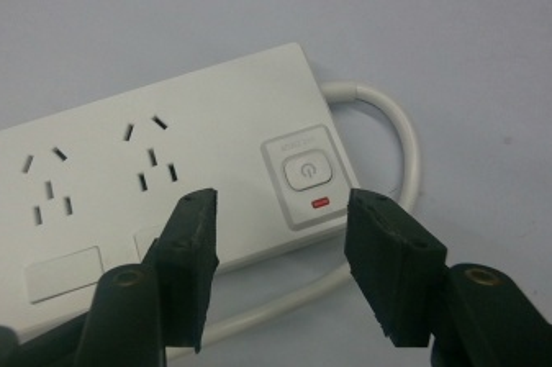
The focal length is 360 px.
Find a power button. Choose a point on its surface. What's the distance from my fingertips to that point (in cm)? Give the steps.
Where the fingertips would meet: pixel (278, 217), depth ≈ 11.2 cm
Power button: pixel (307, 166), depth ≈ 13.9 cm
Ahead = object depth − fingertip depth = 13.9 − 11.2 = 2.7 cm
Right of the fingertips ≈ 1.3 cm
Down from the fingertips ≈ -1.8 cm
Straight-line distance = √(ahead² + right² + down²) = √(2.7² + 1.3² + (-1.8)²) = 3.5 cm
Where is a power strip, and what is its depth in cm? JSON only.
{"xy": [40, 202], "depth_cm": 14.2}
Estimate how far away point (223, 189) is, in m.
0.14
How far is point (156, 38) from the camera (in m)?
0.19
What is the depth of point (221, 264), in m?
0.13
